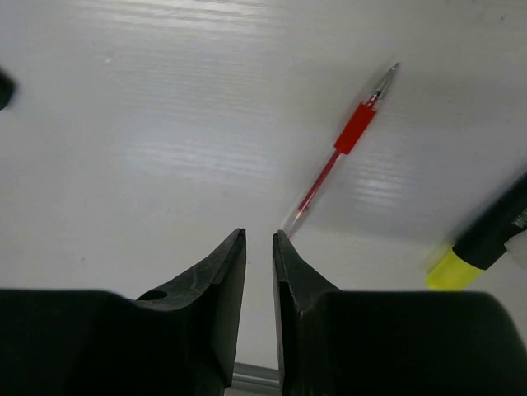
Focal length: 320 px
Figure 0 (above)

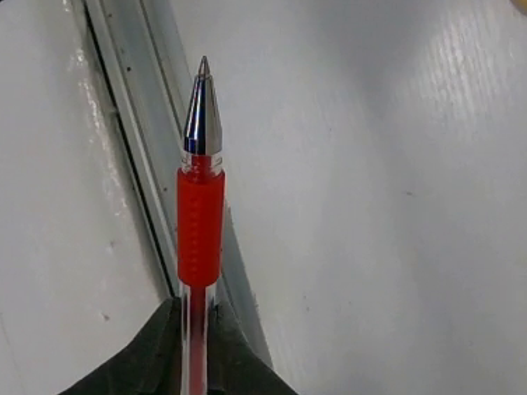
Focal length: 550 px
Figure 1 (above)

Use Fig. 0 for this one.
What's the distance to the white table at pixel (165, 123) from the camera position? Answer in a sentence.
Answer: Its depth is about 0.202 m.
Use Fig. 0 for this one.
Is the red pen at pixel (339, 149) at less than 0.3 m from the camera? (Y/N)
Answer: Y.
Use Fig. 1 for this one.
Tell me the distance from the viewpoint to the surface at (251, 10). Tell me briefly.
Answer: Depth: 0.340 m.
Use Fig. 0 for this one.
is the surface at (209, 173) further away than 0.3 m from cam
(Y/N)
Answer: N.
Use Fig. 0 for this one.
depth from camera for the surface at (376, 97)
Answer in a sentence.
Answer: I'd say 0.176 m.
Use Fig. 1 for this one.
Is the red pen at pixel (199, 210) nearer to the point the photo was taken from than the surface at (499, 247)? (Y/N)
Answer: Y.
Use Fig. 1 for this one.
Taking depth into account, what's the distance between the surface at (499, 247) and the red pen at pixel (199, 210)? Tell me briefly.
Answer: Around 0.240 m.
